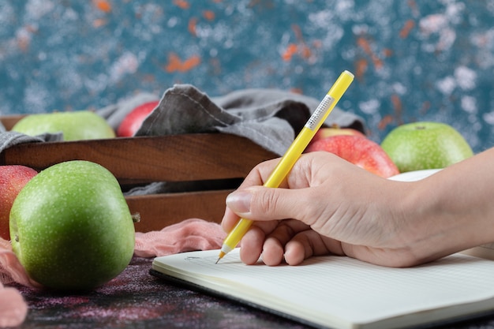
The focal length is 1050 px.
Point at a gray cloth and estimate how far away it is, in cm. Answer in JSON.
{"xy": [234, 115], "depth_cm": 83.6}
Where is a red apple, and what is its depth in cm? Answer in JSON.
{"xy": [357, 153], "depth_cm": 83.3}
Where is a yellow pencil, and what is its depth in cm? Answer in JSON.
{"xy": [293, 153], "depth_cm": 64.9}
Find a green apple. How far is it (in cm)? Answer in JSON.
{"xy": [72, 226], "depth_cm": 59.8}
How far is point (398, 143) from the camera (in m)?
0.890
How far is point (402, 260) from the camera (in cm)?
61.4
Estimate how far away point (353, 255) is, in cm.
64.7
